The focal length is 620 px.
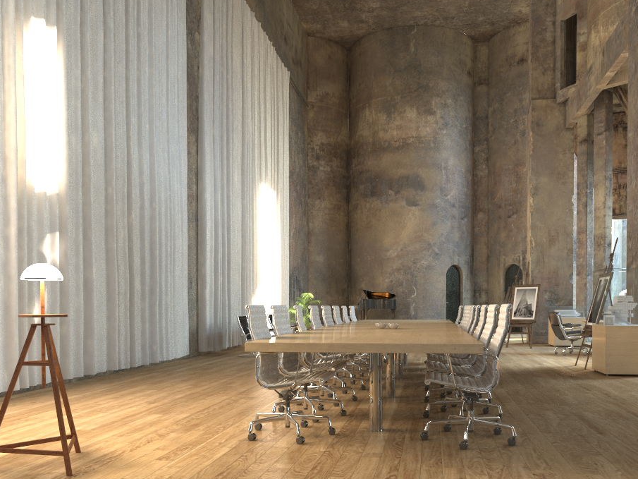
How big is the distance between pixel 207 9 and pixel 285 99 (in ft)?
22.9

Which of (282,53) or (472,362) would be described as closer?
(472,362)

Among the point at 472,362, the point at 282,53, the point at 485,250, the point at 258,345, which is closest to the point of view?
the point at 258,345

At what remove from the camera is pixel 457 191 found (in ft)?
79.6

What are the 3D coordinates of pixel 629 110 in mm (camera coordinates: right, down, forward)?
(5099, -2098, 10482)

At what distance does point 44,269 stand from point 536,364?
8.80 meters

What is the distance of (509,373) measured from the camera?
9051 millimetres

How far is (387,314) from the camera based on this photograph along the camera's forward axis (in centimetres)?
2359

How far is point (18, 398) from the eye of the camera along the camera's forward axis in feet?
22.0

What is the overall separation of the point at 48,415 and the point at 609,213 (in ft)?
46.4

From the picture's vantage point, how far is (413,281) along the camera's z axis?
23.4 m

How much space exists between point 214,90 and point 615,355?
9644 millimetres

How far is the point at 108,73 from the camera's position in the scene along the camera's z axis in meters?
9.35

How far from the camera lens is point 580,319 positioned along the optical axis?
1503 centimetres

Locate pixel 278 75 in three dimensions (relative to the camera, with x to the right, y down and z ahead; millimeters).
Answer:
(-1226, -4955, 19854)

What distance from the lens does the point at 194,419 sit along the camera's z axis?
17.7ft

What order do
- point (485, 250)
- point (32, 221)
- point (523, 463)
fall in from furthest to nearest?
point (485, 250), point (32, 221), point (523, 463)

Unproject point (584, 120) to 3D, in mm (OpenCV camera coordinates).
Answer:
(7358, -3250, 17678)

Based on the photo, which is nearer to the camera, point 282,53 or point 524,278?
point 282,53

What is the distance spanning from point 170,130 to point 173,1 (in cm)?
237

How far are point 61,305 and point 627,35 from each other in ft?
34.8

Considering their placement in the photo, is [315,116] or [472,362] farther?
[315,116]

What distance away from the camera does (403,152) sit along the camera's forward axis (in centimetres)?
2403
